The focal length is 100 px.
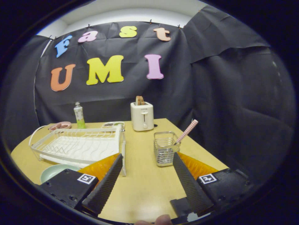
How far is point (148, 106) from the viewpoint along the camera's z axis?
0.56 m

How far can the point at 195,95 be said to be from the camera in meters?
0.93

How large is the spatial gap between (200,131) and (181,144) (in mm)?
585

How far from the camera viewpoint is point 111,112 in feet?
2.81

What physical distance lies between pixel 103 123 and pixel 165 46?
1072 mm

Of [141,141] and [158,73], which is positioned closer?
[141,141]

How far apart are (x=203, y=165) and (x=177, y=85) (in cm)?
97.9

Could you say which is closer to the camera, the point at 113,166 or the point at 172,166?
the point at 113,166

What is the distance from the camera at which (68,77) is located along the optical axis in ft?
2.19

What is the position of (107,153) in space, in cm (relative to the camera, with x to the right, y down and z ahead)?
(-16.3, 18.0, 33.2)

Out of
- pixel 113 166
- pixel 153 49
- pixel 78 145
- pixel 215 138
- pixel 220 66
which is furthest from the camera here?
pixel 153 49

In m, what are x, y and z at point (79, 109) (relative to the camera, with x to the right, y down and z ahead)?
(-0.459, -0.023, 0.539)

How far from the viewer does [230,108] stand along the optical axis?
0.51m

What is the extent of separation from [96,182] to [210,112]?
878mm

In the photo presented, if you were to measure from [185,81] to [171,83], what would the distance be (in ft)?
0.50

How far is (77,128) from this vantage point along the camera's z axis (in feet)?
1.89

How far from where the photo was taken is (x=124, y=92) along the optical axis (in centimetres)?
85.8

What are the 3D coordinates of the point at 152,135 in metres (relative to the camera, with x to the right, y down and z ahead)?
(0.018, 0.143, 0.528)

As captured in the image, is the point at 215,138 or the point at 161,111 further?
the point at 161,111

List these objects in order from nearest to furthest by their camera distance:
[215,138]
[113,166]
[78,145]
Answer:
[113,166] < [78,145] < [215,138]

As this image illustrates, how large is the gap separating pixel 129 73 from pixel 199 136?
0.96 m

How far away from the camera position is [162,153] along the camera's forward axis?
273mm

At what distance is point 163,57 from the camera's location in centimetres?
87.5
